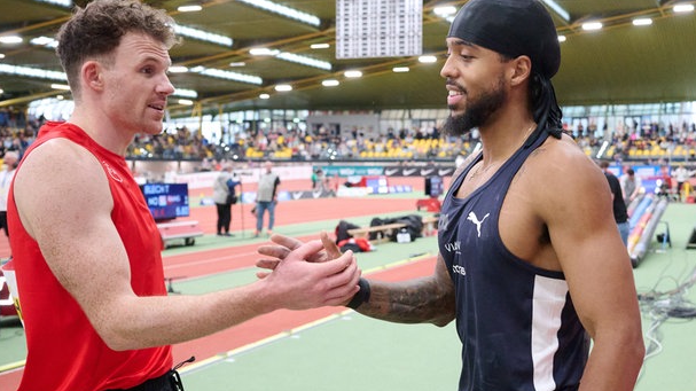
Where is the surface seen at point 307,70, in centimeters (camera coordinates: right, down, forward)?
(-262, -816, 4806)

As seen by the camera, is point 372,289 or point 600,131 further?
point 600,131

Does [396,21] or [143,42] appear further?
[396,21]

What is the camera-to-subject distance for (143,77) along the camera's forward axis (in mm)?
2540

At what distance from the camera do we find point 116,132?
263cm

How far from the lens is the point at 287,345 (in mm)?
8233

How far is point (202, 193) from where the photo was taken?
36.1 meters

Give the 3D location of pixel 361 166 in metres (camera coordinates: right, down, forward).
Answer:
(0.86, -1.80, 46.34)

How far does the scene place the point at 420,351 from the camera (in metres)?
8.02

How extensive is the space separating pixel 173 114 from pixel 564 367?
227ft

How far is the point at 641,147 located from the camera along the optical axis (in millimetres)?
47376

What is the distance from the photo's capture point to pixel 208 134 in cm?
6730

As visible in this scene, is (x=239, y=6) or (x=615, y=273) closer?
(x=615, y=273)

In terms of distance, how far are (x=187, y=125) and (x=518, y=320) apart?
67471mm

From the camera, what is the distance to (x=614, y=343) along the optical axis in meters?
2.06

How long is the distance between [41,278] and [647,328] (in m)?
8.32

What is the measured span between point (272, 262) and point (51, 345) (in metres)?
0.79

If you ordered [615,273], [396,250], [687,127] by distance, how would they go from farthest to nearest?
[687,127] > [396,250] > [615,273]

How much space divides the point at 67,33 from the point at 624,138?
172 feet

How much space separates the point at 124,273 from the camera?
2111mm

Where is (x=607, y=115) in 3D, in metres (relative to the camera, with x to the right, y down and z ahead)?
(19.79, -6.14, 56.95)

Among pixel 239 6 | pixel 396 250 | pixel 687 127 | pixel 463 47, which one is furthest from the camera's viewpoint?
pixel 687 127

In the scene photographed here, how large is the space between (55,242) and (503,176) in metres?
1.37
